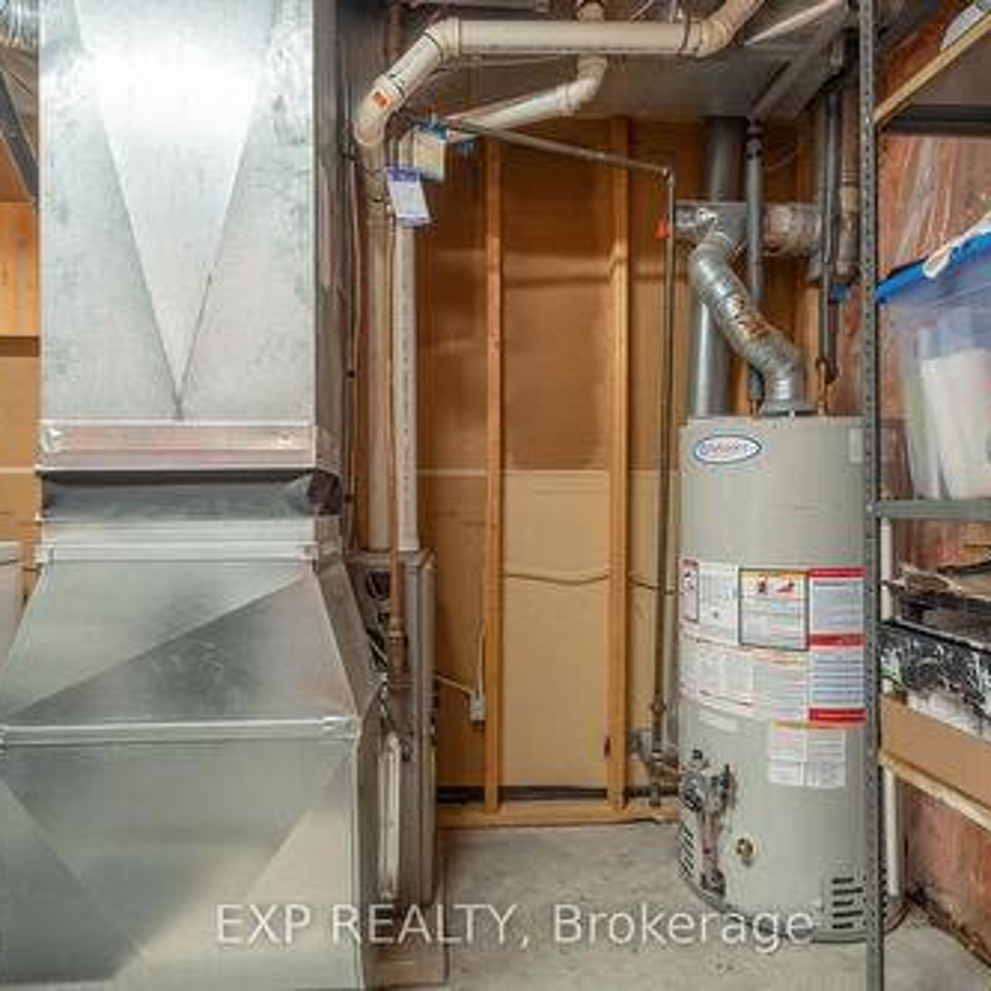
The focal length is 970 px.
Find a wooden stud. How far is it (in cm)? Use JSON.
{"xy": [620, 489], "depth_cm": 293.0}
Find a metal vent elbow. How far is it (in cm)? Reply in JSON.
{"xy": [739, 305], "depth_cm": 249.1}
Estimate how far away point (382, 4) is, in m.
2.583
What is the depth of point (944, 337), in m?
1.672
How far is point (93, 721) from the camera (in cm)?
180.4
